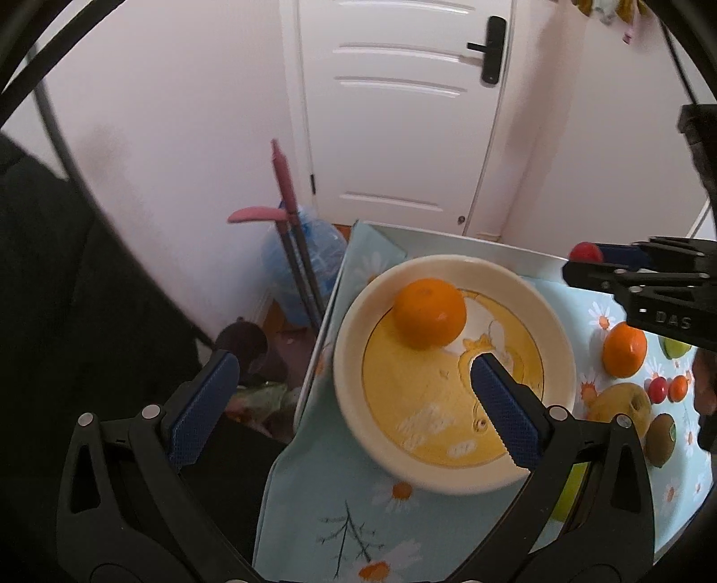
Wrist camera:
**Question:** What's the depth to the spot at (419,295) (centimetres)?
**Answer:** 20.0 cm.

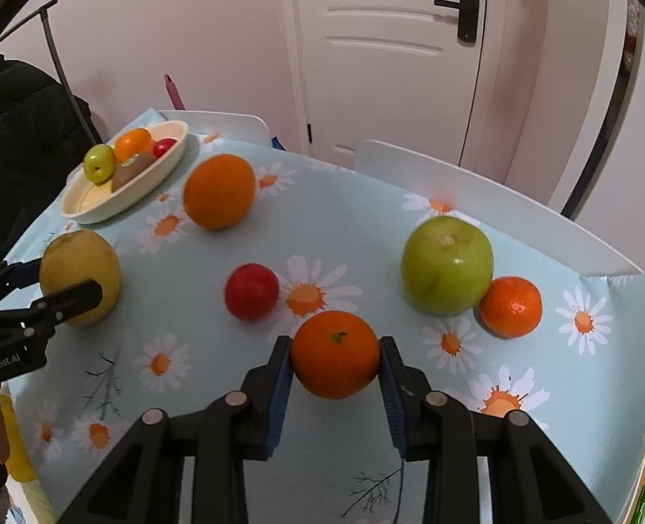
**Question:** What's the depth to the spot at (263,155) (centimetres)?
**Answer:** 27.7 cm.

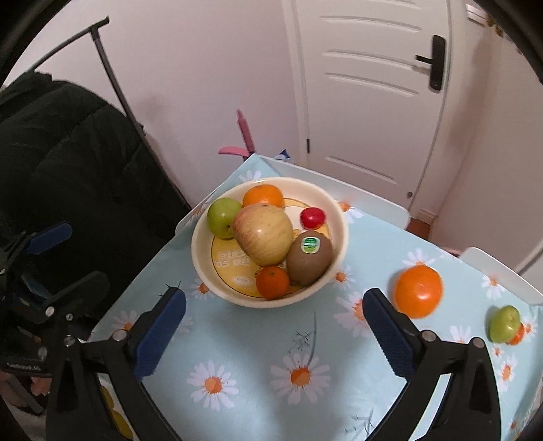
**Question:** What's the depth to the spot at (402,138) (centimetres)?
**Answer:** 88.5 cm.

